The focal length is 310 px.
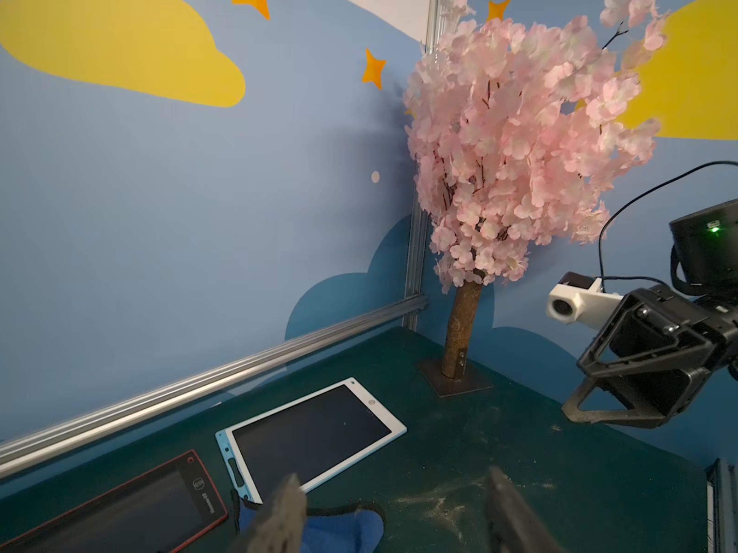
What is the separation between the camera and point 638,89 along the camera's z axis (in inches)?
14.11

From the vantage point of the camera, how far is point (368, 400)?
597mm

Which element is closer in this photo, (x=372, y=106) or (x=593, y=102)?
(x=593, y=102)

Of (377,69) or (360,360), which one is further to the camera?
(360,360)

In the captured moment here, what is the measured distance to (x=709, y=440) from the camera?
0.478 m

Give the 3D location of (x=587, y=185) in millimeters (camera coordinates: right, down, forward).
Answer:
(303, -116, 416)

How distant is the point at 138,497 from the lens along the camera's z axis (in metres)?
0.416

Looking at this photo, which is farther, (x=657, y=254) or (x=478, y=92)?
(x=657, y=254)

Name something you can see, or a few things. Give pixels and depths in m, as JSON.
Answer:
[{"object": "trunk", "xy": [463, 325], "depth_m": 0.631}]

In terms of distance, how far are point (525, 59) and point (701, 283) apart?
0.273m

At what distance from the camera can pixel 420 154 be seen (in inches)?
23.59

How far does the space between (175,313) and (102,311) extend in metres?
0.085

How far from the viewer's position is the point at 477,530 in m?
0.382

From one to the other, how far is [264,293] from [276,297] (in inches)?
1.02

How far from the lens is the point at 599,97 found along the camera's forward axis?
1.219 feet

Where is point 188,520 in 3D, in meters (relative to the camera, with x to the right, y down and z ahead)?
(-0.228, 0.290, 0.389)

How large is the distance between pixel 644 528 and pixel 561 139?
523mm

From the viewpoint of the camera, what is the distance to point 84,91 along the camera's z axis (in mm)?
392
